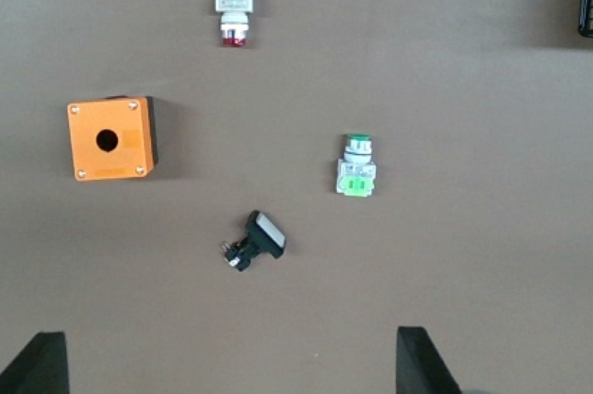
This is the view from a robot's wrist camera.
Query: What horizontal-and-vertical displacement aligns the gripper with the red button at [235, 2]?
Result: Left by 0.026m / up by 0.157m.
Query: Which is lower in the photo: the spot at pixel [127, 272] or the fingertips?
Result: The fingertips.
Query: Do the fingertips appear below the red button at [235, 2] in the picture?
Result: Yes.
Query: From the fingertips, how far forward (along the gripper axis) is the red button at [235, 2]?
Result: 0.417m.
